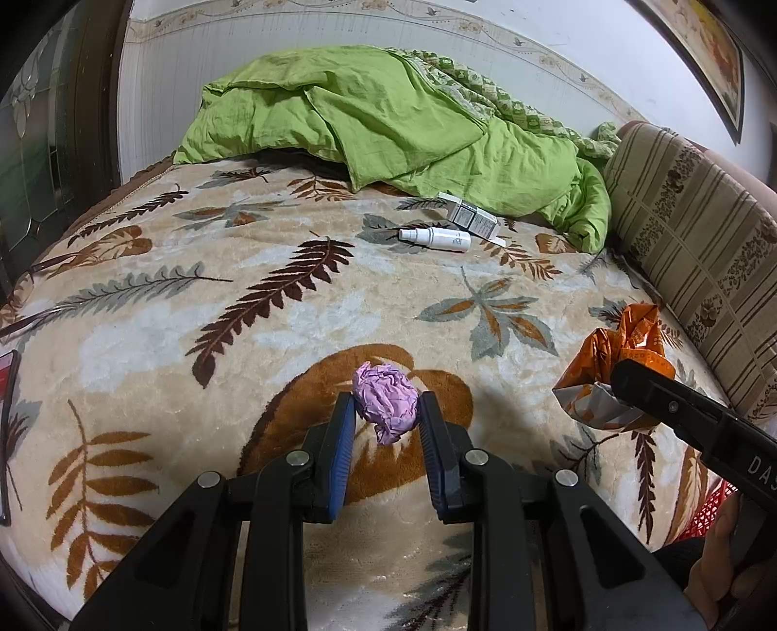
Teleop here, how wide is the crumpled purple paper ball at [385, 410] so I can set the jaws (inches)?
~1.0 inches

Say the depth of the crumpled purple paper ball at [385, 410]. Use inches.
~4.3 inches

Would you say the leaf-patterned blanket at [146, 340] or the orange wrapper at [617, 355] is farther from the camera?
the leaf-patterned blanket

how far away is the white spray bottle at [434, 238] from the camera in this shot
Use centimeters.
~38.4 centimeters

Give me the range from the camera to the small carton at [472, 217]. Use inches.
~17.8 inches

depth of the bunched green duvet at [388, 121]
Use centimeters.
~46.0 centimeters

